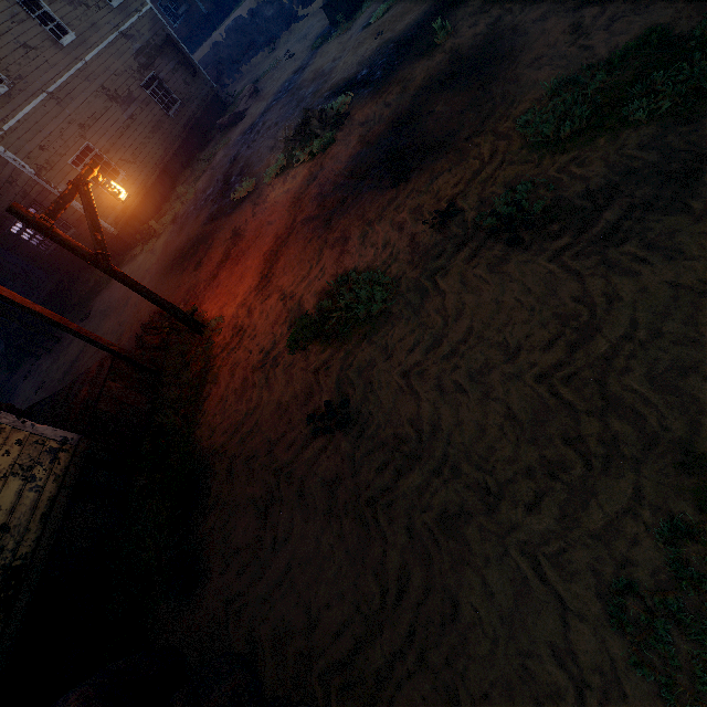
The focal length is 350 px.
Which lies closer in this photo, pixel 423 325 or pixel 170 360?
pixel 423 325

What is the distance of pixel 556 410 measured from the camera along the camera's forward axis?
118 inches

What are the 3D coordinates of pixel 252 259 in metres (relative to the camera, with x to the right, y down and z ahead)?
(-2.28, -2.13, 7.96)

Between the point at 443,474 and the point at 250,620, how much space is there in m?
2.47

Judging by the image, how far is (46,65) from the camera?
519 inches

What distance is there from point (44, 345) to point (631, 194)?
20125mm

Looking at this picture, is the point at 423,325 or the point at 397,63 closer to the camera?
the point at 423,325

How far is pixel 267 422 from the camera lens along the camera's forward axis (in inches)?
193

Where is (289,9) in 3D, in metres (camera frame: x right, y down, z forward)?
(-3.82, -20.67, 21.23)

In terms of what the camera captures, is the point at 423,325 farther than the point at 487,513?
Yes

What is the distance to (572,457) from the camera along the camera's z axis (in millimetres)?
2725

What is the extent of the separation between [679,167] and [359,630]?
17.1 ft

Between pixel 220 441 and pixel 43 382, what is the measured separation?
11.4 metres

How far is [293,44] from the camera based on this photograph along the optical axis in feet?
62.9

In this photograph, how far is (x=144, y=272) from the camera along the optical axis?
1241cm

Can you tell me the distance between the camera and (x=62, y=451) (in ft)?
17.3

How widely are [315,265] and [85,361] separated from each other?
901 centimetres

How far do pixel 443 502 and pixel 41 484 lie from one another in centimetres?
541

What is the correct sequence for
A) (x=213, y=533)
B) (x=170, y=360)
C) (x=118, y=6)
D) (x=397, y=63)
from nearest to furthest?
(x=213, y=533) < (x=170, y=360) < (x=397, y=63) < (x=118, y=6)

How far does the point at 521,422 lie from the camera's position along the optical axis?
3.09 meters

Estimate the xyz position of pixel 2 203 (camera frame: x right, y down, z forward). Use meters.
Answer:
(-13.63, -5.82, 13.73)

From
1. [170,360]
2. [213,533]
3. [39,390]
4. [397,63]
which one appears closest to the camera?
[213,533]

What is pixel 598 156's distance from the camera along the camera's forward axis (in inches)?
160
